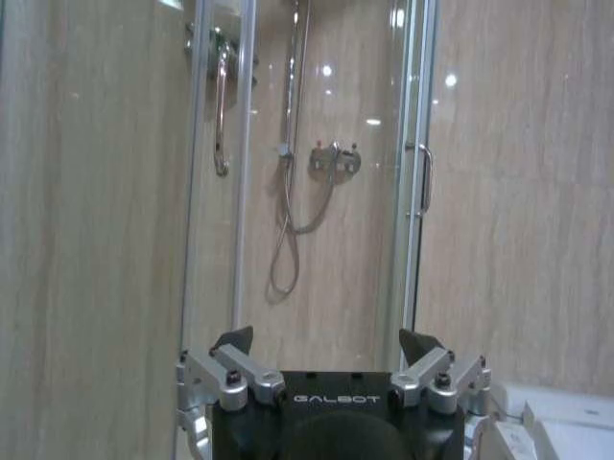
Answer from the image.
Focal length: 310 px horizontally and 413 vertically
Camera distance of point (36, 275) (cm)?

58.4 cm

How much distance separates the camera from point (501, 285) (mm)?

1217 mm

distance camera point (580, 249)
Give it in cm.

121.0 cm

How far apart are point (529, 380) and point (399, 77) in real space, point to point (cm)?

99.4 cm

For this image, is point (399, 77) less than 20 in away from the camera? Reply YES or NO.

NO

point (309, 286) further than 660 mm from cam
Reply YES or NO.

YES

